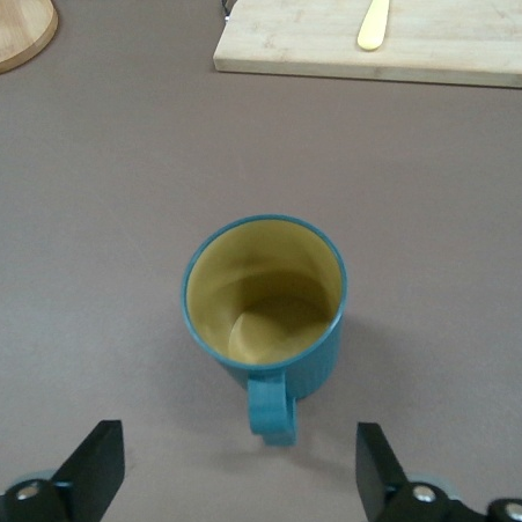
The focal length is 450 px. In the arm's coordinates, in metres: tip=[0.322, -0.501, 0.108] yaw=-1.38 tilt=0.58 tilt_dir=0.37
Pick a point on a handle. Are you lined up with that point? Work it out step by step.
Handle: pixel (269, 407)
Where the gripper would land: (275, 477)
Offset right in the picture ≈ 0.007 m
Offset up in the picture ≈ 0.024 m
Picture right, in the arm's axes = (cos(yaw), sin(yaw)) = (cos(-1.38), sin(-1.38)) = (0.190, -0.982)
Picture up, in the arm's axes = (-sin(yaw), cos(yaw)) = (0.982, 0.190)
Move = offset right × picture right + offset up × picture up = 0.007 × (0.190, -0.982) + 0.024 × (0.982, 0.190) = (0.025, -0.002) m
New position = tip + move = (0.322, -0.501) + (0.025, -0.002) = (0.347, -0.503) m
Length of the move = √(0.025² + (-0.002)²) = 0.025 m
Lined up (within 0.02 m)? 0.025 ≥ 0.02, so no
